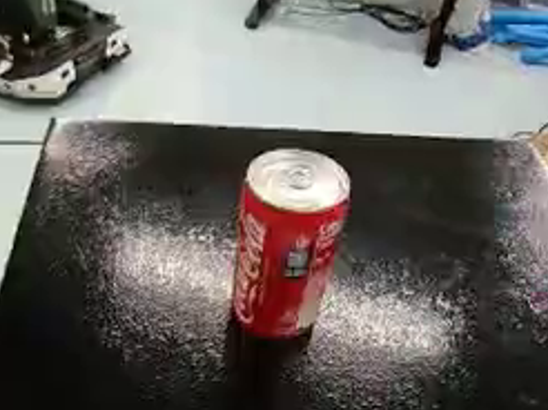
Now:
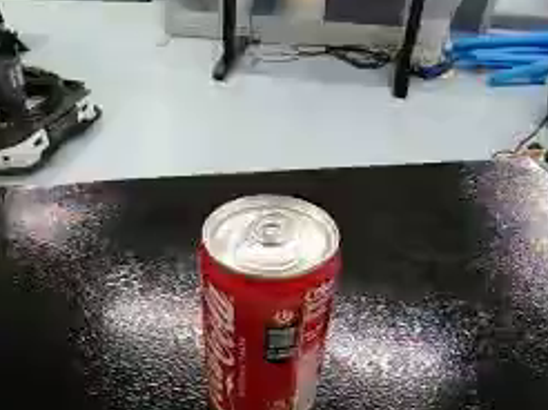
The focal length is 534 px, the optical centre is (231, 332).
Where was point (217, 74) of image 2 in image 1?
[249, 22]
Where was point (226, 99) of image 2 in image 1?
[256, 48]
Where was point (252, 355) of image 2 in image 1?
[273, 272]
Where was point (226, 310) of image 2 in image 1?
[258, 233]
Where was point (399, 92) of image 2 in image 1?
[431, 60]
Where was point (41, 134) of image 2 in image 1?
[68, 66]
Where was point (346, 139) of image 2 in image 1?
[371, 103]
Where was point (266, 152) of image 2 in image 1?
[290, 108]
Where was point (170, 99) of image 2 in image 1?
[199, 42]
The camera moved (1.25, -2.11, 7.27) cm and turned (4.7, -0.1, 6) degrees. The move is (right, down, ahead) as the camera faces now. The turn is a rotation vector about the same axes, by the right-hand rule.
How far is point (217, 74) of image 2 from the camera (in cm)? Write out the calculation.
Same point in image 1: (249, 22)
Lens distortion: small
Without the rotation = (249, 22) rotated by (-4.7, 0.1, -6) degrees = (220, 78)
Disparity in y = 78 - 74 = 4 px, too small to triangulate
Estimated depth ~ 257.1 cm
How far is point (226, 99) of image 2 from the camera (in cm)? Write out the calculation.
Same point in image 1: (256, 48)
Lens distortion: small
Without the rotation = (256, 48) rotated by (-4.7, 0.1, -6) degrees = (230, 101)
Disparity in x = 230 - 226 = 4 px, too small to triangulate
Estimated depth ~ 243.4 cm
